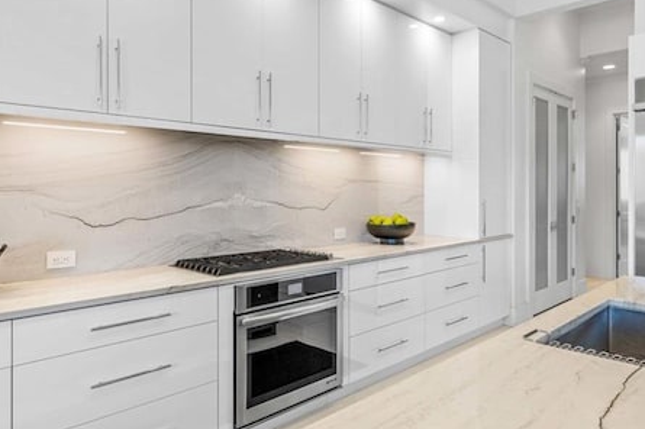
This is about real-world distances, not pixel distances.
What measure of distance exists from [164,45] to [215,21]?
12.9 inches

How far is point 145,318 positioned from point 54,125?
99cm

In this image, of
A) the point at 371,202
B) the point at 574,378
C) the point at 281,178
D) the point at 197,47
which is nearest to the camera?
the point at 574,378

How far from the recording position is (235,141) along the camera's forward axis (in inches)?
114

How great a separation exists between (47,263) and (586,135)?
259 inches

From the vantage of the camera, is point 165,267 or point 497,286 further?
point 497,286

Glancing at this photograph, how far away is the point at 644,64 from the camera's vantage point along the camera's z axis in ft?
10.6

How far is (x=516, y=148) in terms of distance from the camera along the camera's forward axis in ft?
14.1

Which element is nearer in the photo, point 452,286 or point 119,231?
point 119,231

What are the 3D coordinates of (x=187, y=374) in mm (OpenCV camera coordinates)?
(-577, 687, 2142)

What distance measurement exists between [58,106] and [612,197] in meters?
6.54

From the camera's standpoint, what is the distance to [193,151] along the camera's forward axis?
2.72 metres

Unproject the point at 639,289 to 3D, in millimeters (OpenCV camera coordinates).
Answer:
(1253, 293, 1846)

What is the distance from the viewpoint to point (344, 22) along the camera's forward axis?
307cm

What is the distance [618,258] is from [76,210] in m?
6.54

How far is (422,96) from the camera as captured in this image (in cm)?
371

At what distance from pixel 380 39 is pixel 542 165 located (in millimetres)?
2377

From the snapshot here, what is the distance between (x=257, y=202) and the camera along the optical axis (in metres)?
3.02

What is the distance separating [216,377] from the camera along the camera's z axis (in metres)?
2.24

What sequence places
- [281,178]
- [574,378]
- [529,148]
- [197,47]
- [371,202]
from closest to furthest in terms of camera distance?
1. [574,378]
2. [197,47]
3. [281,178]
4. [371,202]
5. [529,148]

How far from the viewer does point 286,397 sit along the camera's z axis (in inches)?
99.6

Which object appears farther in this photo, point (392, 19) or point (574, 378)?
point (392, 19)

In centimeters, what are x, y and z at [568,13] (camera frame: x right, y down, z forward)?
(271, -220, 505)
